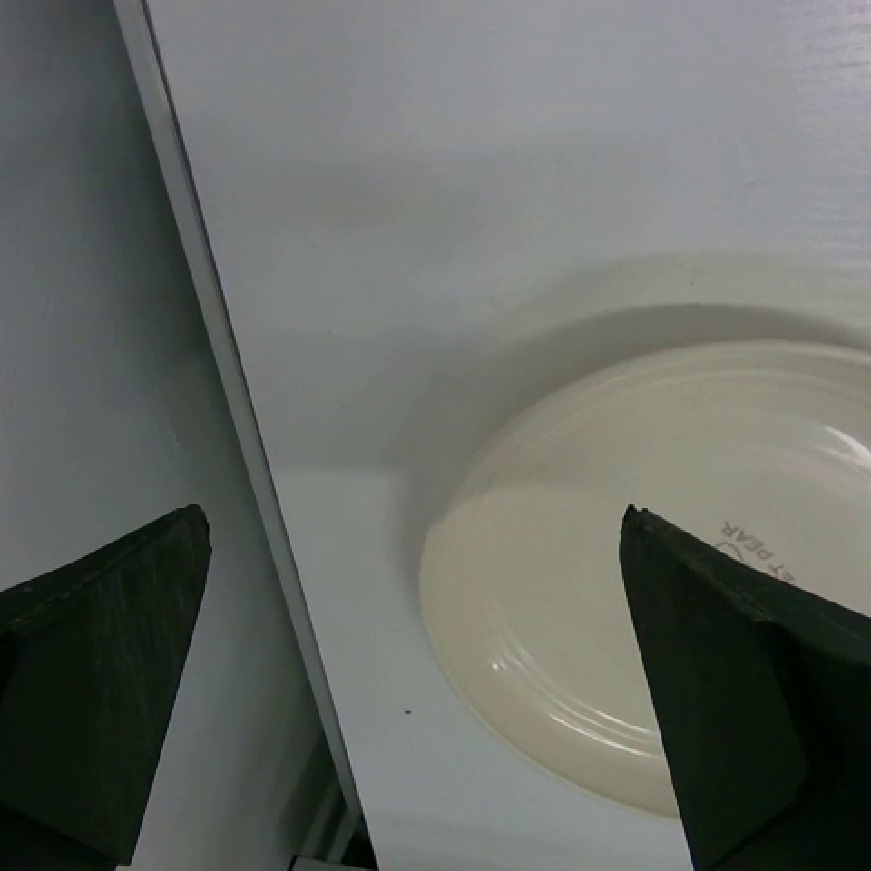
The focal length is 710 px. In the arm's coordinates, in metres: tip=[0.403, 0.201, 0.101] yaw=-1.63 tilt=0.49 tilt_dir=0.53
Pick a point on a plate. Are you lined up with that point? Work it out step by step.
Plate: pixel (850, 472)
Going straight down, the gripper lands at: (497, 375)
Gap right in the image ≈ 0.106 m
Gap up in the image ≈ -0.021 m
Image right, in the arm's axes = (cos(yaw), sin(yaw)) = (cos(-1.63), sin(-1.63)) = (-0.059, -0.998)
Image up, in the arm's axes = (-sin(yaw), cos(yaw)) = (0.998, -0.059)
Move = gap right · image right + gap up · image up = 0.106 · (-0.059, -0.998) + (-0.021) · (0.998, -0.059) = (-0.027, -0.105) m
Goal = tip + move = (0.403, 0.201) + (-0.027, -0.105) = (0.376, 0.096) m
Distance to move = √((-0.027)² + (-0.105)²) = 0.108 m
Lined up (within 0.02 m)? 0.108 ≥ 0.02, so no
